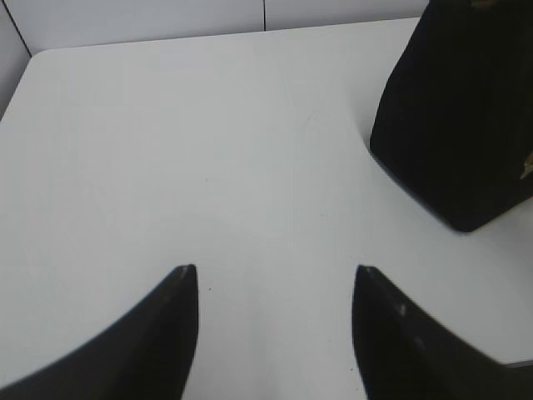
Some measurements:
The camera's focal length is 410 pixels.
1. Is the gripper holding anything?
No, there is nothing between its fingers.
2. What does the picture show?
Two dark gripper fingers are over a plain white surface, with a black object at the upper right.
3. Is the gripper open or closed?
It is open.
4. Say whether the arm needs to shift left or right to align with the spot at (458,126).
right
